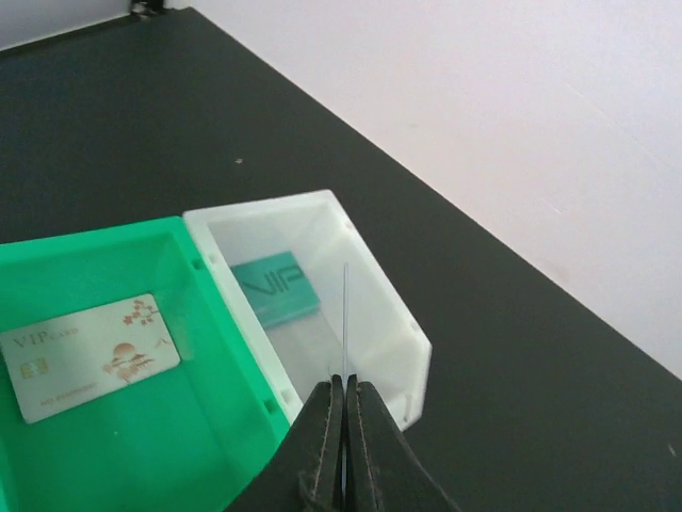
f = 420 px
how far is pixel (x=176, y=300) from pixel (x=22, y=158) in real life
Use metres. Number only.
0.177

Of pixel (x=176, y=300) and pixel (x=538, y=424), is the latter farther from the camera?
yes

How far does pixel (x=168, y=207) lie from the point of view of this shot (metres)? Number only.
0.351

How far off is pixel (x=538, y=424) from pixel (x=205, y=172) (metres)? Number only.
0.413

Which is the closer of the two, pixel (x=22, y=158) or pixel (x=127, y=56)?
pixel (x=22, y=158)

